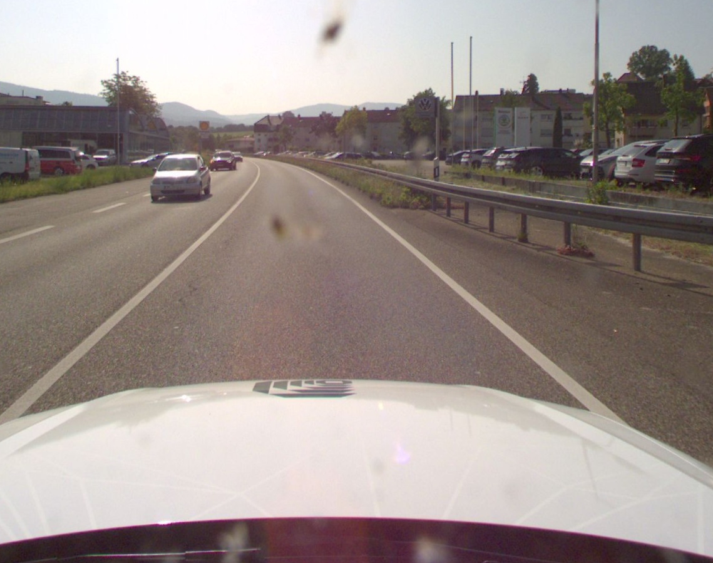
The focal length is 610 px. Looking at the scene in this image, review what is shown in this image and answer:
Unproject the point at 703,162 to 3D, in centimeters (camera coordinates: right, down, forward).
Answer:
(856, -299, 1585)

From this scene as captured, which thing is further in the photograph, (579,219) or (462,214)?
(462,214)

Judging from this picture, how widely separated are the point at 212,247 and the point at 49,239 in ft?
11.8

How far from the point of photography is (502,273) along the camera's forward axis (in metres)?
7.81

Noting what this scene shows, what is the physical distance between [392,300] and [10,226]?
10906 mm

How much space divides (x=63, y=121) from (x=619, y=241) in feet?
223

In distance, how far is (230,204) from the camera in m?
17.8

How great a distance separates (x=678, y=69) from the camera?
72.8 metres

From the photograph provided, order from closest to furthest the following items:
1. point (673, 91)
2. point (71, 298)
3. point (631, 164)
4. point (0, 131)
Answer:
point (71, 298) < point (631, 164) < point (0, 131) < point (673, 91)

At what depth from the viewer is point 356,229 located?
12.0 meters

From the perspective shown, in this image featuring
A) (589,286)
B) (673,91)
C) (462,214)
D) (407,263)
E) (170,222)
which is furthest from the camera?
(673,91)

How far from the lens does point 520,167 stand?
2826cm

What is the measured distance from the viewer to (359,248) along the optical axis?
32.2 ft

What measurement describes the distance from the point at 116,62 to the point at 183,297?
38.4 m

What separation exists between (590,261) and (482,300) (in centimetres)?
330

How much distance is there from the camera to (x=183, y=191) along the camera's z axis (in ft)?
65.9

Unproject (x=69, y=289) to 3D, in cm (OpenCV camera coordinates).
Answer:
(-328, 11, 676)

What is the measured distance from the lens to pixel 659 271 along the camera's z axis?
851 cm

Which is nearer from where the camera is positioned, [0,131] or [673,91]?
[0,131]

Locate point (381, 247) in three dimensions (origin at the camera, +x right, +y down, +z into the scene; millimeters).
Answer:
(357, -561, 9951)

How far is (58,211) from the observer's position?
667 inches

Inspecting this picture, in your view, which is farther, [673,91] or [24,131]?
[673,91]

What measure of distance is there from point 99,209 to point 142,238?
712 cm
